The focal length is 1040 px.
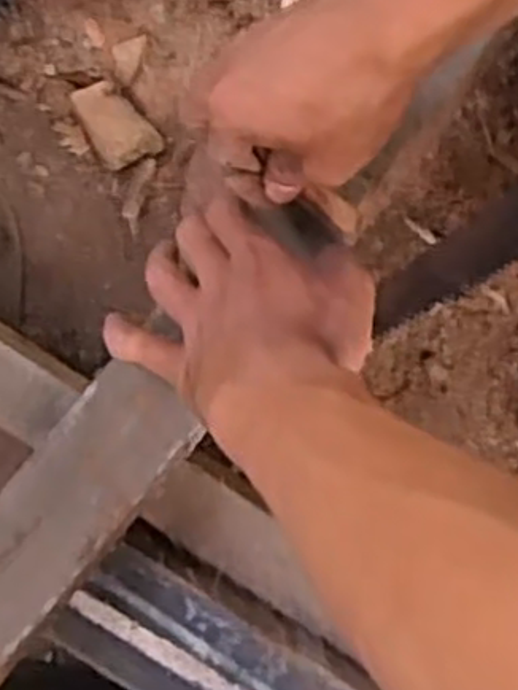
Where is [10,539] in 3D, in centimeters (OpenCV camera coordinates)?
(-11.3, 8.6, 49.1)

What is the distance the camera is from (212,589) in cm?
53.7

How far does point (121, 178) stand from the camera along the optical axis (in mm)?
646

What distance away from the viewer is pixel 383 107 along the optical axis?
40.0 centimetres

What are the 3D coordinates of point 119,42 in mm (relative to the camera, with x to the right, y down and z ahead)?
(-92, -200, 665)

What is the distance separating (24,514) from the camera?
49.4cm

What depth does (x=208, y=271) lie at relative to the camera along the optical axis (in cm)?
49.4

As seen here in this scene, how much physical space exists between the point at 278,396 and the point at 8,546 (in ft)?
0.592

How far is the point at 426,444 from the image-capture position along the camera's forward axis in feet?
1.007

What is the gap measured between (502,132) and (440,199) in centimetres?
6.2

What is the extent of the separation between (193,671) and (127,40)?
1.254ft

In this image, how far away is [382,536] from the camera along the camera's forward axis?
0.276 m

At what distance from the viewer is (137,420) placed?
1.636ft

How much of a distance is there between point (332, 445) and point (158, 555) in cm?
22.8

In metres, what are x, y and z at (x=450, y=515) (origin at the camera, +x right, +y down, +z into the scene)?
(0.046, 0.040, 0.262)

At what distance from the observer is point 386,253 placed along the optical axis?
0.645 metres
